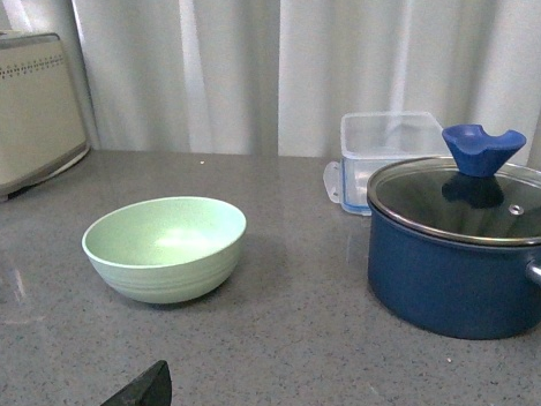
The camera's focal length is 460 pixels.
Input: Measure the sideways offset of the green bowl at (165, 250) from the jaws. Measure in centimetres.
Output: left by 14.8
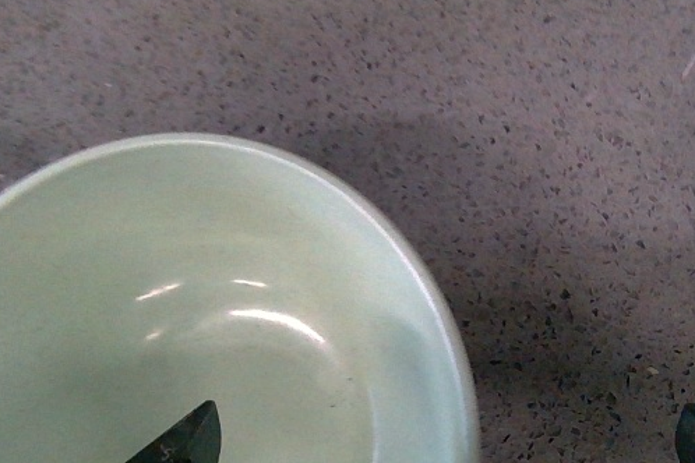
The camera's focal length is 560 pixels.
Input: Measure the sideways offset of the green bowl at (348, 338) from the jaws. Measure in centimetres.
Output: left by 1.9
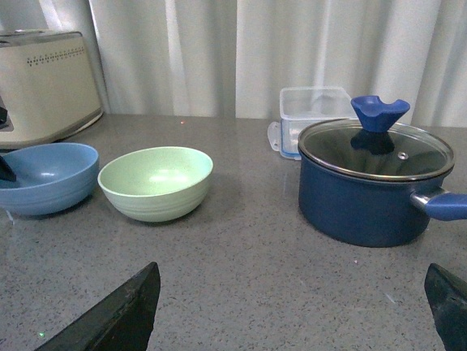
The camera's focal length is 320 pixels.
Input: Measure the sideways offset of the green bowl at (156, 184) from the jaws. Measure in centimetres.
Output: left by 14.8
